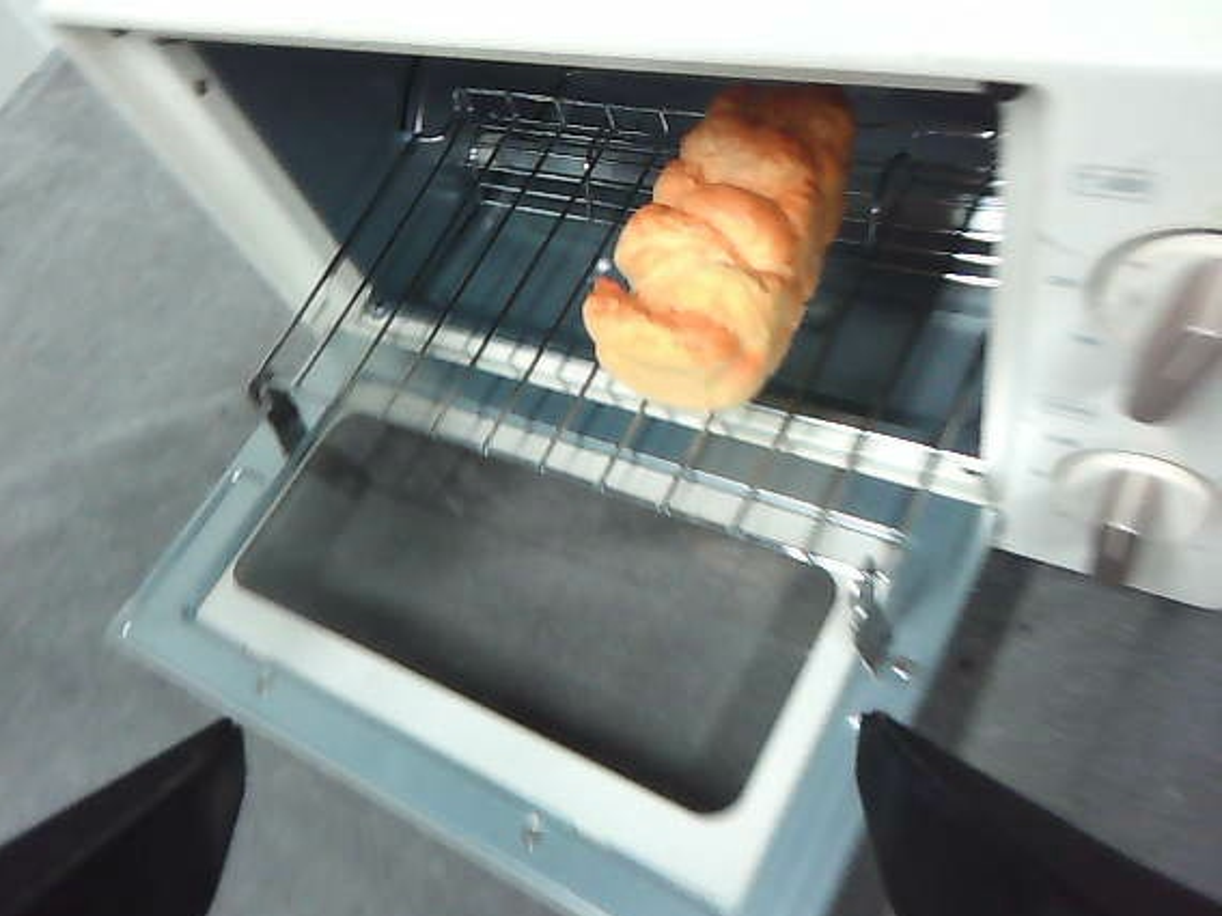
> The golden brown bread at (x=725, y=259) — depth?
27.3 cm.
